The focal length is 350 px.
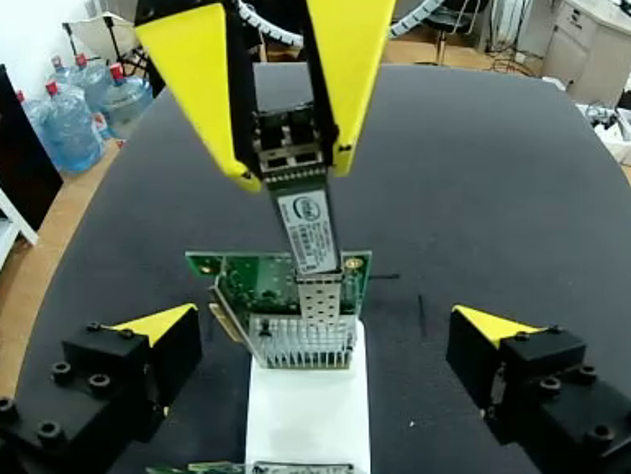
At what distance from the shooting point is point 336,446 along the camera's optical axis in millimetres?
192

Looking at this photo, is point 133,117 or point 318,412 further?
point 133,117

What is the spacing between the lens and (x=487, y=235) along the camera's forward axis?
0.30 m

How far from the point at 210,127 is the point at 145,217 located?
276mm

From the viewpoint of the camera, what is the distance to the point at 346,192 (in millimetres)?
333

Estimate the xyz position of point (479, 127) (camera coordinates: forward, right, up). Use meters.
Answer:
(0.393, 0.213, 0.136)

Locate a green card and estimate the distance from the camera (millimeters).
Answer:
(274, 274), 130 millimeters

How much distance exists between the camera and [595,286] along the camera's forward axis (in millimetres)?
252

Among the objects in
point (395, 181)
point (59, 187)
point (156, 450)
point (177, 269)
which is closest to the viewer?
point (156, 450)

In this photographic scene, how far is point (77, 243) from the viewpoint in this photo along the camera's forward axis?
0.30 metres

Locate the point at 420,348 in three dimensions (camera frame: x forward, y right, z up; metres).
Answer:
(0.241, 0.077, -0.085)

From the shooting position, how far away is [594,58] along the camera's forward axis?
1.16 meters

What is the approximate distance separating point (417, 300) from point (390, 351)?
48 millimetres

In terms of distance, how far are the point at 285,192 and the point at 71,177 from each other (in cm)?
188.4

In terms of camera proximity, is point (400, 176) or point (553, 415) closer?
point (553, 415)

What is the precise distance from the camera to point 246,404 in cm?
22.1

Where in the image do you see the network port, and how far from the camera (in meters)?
[318, 300], 0.142 meters

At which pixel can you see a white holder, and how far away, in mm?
(307, 433), 198 mm

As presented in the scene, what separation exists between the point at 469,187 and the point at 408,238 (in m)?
0.10

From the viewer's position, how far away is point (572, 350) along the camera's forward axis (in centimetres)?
6.3
